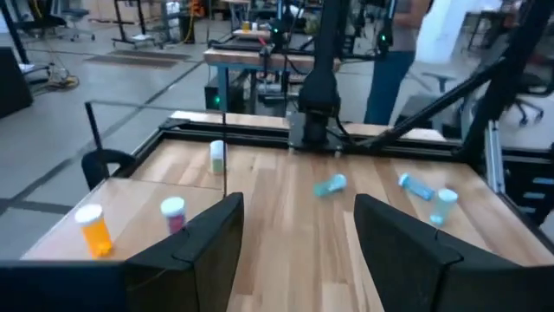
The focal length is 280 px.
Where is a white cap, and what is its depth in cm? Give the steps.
Location: (171, 207)
Opposite edges: (160, 207), (184, 207)
Apparent size = 184 - 160 = 24 px
True size ~ 2.8 cm
Depth = focal length * true size / apparent size = 280 * 2.8 / 24 = 32.7 cm
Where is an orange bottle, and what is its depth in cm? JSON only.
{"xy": [89, 215], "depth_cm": 30.8}
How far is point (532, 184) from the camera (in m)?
0.641
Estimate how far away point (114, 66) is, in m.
4.175
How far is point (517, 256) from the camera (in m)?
0.418
